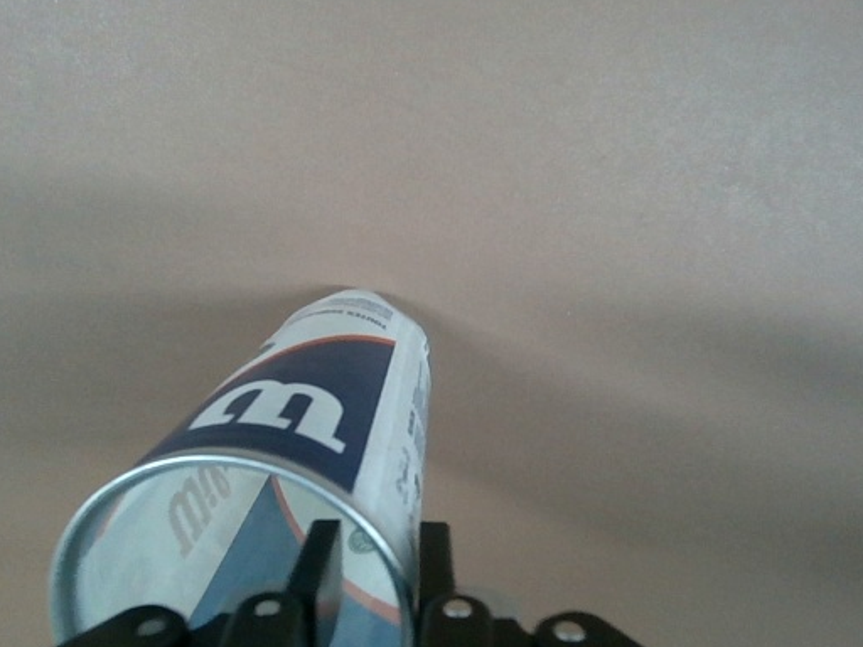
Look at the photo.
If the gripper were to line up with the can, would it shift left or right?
left

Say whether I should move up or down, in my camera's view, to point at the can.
up

